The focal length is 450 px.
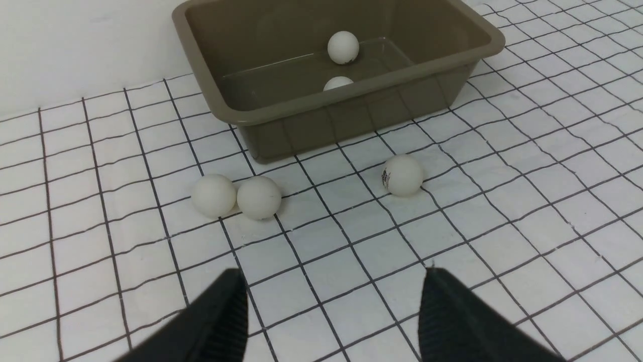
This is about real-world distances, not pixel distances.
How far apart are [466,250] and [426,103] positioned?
17.7cm

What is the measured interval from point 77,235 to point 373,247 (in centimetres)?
27.0

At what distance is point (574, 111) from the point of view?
21.46 inches

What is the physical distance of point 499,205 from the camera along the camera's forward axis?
44.4 cm

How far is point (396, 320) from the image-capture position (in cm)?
36.2

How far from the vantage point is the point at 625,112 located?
0.546m

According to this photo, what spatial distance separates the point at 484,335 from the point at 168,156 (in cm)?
45.1

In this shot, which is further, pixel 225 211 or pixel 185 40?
pixel 185 40

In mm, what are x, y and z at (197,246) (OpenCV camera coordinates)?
(-114, 53, 408)

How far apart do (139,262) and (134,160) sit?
131mm

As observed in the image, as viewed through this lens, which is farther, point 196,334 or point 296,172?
point 296,172

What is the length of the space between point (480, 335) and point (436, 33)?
0.501 meters

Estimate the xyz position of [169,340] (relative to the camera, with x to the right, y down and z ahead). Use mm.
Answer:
(-27, 27, 80)

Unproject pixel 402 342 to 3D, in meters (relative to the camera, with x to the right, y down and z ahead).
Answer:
(0.060, 0.119, 0.350)

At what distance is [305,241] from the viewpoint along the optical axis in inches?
16.22

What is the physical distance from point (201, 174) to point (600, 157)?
42.6cm

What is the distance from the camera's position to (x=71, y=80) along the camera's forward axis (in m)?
0.529

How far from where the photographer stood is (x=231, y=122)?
15.12 inches

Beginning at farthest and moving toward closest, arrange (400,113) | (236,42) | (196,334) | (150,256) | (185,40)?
(236,42)
(400,113)
(185,40)
(150,256)
(196,334)

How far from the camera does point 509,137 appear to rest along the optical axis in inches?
20.16

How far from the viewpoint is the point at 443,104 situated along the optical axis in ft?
1.708

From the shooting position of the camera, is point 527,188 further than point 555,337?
Yes

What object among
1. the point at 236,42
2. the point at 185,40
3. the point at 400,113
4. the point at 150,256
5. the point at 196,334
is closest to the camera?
the point at 196,334
